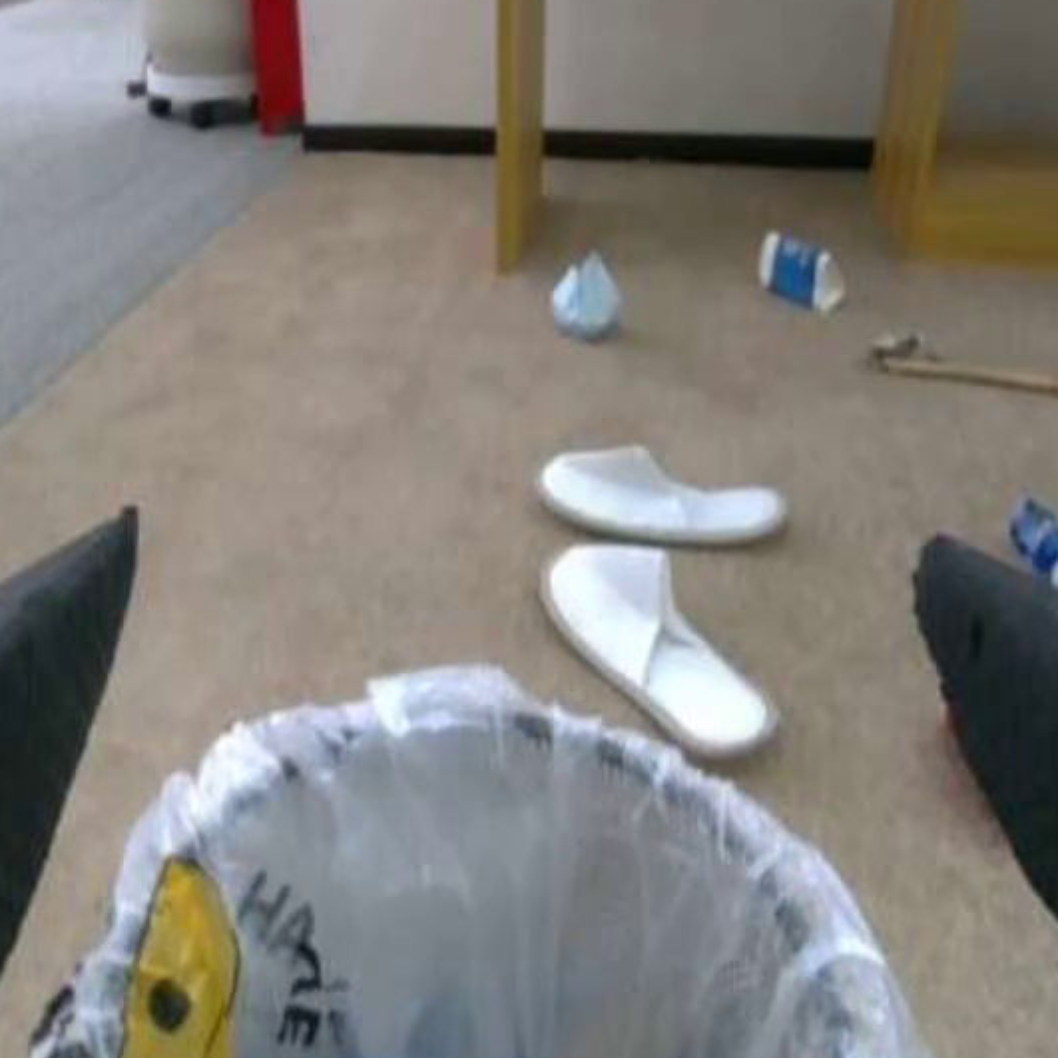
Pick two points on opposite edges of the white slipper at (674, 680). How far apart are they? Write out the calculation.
Actual size ≈ 22.1 cm
Edge pixels: (581, 546), (728, 757)
Apparent size = √((728 - 581)² + (757 - 546)²) = 257 px
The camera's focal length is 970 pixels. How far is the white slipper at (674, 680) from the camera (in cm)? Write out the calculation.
Depth = focal length × actual size / apparent size = 970 × 22.1 / 257 = 83.4 cm
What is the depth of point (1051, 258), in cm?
151.8
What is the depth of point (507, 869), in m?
0.38
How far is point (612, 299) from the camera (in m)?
1.32
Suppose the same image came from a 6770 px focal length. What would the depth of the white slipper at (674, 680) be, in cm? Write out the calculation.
Depth = focal length × actual size / apparent size = 6770 × 22.1 / 257 = 582.2 cm
